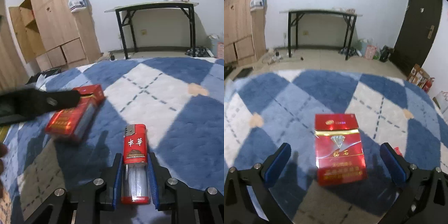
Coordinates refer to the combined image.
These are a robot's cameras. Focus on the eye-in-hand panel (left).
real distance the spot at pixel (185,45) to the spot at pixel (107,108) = 7 ft.
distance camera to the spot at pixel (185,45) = 5 ft.
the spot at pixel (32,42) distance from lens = 6 ft.
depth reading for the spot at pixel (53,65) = 7 ft.
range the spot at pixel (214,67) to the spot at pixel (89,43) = 6 ft.
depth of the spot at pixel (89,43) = 6 ft.
